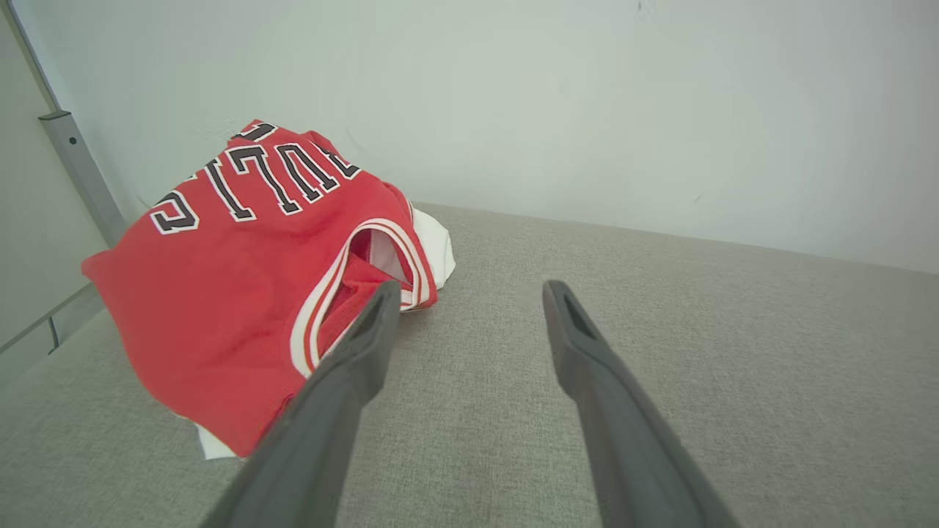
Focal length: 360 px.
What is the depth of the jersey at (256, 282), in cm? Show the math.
Physical size ~ 18.7 cm
Endpoints: (139, 378), (381, 181)
Size in the image = sqrt((381 - 139)**2 + (378 - 181)**2) = 312 px
Distance = focal length * physical size / size in the image = 360 * 18.7 / 312 = 21.6 cm
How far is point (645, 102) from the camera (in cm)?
49.5
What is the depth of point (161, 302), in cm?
19.1
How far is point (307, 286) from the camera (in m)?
0.234
